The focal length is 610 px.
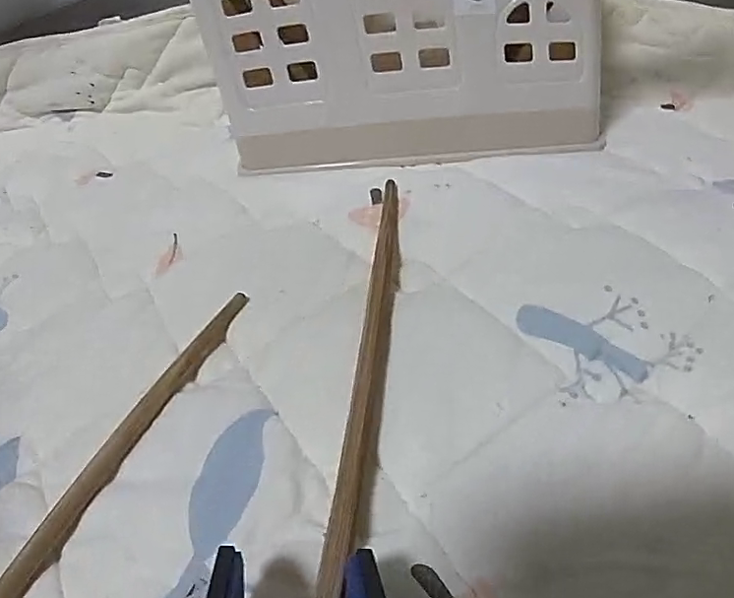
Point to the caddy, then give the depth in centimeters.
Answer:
(389,32), 26.0 centimeters

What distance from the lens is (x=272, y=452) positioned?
0.530 ft

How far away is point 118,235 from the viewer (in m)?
0.284

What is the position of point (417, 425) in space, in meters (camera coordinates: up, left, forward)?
(-0.034, -0.014, 0.164)

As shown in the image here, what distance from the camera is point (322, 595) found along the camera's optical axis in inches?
4.87

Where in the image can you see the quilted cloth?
(732, 218)

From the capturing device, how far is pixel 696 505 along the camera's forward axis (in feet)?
0.427

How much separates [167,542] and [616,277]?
17.1 cm

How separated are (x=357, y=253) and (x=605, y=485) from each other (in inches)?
5.20

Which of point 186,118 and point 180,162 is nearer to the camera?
point 180,162

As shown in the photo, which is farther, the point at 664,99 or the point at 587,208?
the point at 664,99

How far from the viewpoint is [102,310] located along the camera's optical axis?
0.768 feet

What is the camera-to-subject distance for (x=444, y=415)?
0.541ft

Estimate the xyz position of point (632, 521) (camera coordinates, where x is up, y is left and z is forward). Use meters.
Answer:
(-0.050, -0.066, 0.131)

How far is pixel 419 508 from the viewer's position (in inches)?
5.57

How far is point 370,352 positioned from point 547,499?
0.234 ft

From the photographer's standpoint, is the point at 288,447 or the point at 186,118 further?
the point at 186,118

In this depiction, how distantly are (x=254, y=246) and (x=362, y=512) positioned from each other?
0.462 ft

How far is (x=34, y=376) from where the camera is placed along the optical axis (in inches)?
8.10
